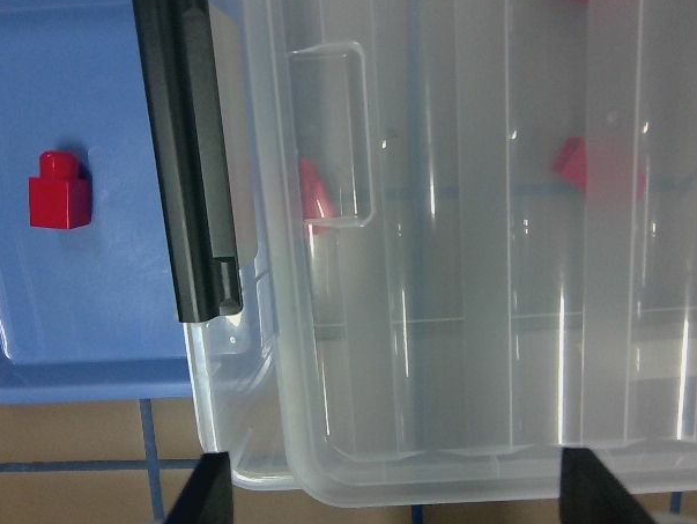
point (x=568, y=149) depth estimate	0.420 m
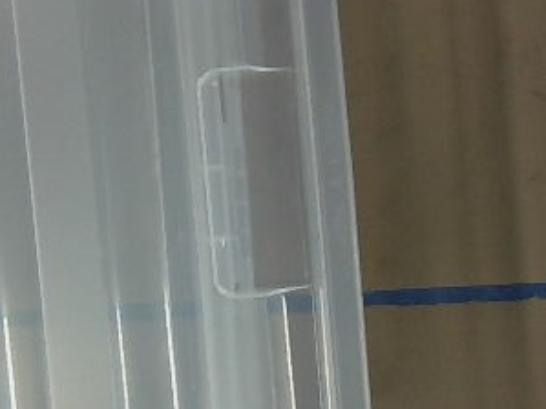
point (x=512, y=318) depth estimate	0.503 m
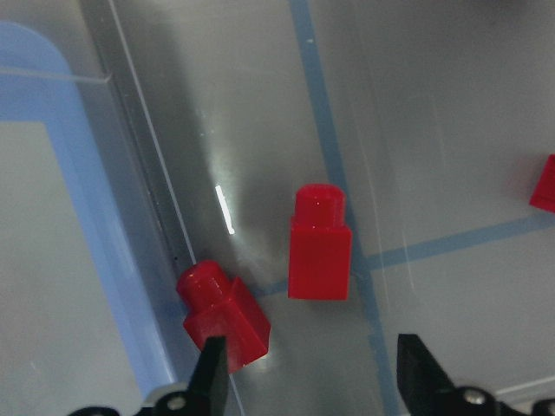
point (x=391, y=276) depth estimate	0.246 m
